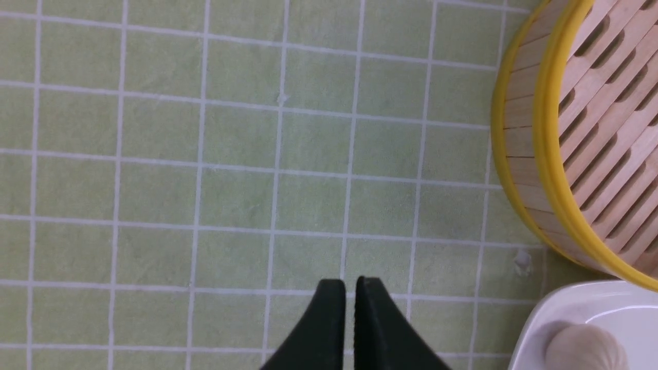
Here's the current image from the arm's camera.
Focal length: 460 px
From the viewpoint of this photo, the spot at pixel <193, 257> is 297 mm away.
From the viewpoint of this photo, the spot at pixel <435, 186> is 315 mm away.
The z-distance from the camera to the spot at pixel <181, 213> is 294 mm.
Seen from the camera, the spot at pixel <455, 227> lies at a depth of 319 mm.
The 3D distance between the spot at pixel <225, 90> and the spot at pixel <405, 75> comes to 117 mm.
